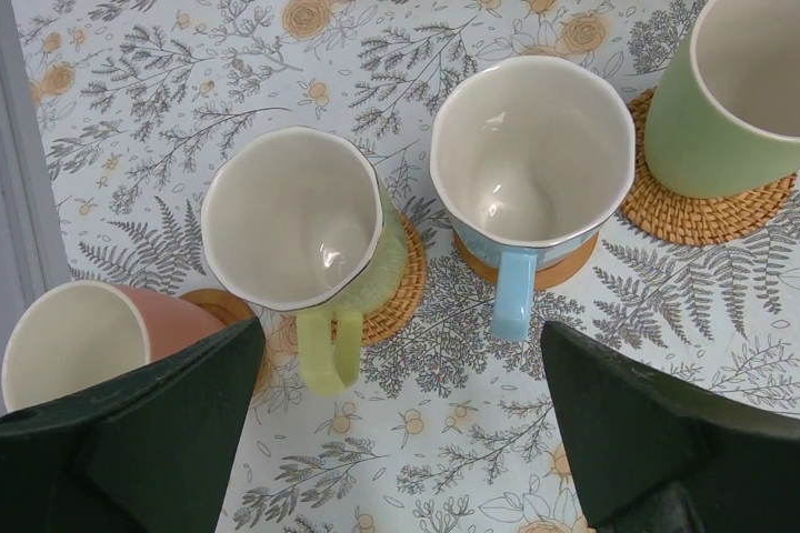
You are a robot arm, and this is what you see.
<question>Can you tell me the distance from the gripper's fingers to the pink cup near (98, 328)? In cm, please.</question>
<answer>Distance is 20.3 centimeters.</answer>
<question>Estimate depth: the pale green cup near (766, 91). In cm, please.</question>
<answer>The pale green cup near (766, 91) sits about 24.5 centimeters away.</answer>
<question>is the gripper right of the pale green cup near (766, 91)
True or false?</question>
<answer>false</answer>
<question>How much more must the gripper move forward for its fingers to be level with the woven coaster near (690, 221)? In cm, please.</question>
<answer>12.4 centimeters or so.</answer>
